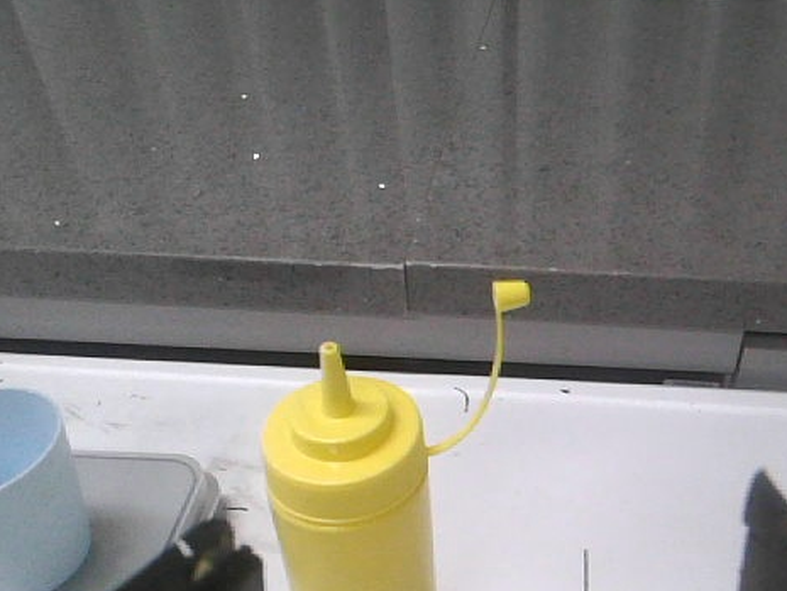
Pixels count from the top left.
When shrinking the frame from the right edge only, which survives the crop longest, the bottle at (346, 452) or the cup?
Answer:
the cup
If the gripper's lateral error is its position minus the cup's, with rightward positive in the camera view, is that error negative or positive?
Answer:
positive
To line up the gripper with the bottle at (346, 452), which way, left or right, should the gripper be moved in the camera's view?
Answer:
left
